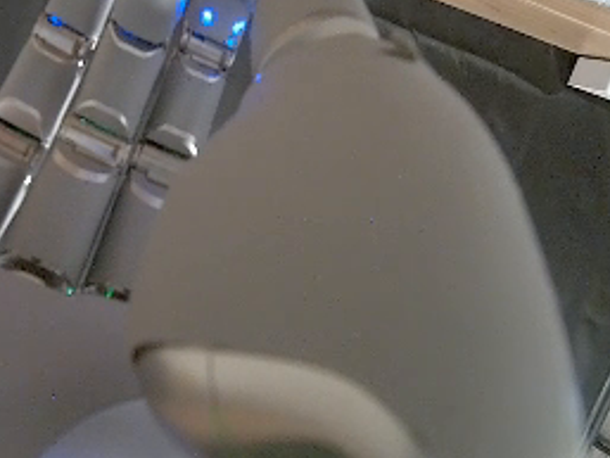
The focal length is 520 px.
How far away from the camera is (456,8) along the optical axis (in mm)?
850

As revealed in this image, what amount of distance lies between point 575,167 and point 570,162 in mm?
14

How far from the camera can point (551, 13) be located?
0.715 meters

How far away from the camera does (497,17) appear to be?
2.753ft

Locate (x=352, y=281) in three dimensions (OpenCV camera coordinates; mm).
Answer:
(4, 4, 55)

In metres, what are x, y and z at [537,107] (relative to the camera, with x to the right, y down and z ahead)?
(0.359, -0.189, 0.975)

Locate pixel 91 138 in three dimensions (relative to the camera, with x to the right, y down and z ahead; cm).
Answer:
(-4.7, -1.8, 10.7)

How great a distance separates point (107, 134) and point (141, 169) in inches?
0.41

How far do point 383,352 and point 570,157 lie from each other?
1082mm

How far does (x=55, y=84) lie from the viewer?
0.105 m

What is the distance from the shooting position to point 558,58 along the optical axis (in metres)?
0.960

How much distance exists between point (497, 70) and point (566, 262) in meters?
0.378

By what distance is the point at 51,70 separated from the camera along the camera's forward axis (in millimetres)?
105

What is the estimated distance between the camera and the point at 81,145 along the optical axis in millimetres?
106

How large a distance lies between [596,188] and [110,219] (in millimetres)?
1115

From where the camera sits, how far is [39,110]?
0.337 ft

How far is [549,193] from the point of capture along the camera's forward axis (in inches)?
41.18
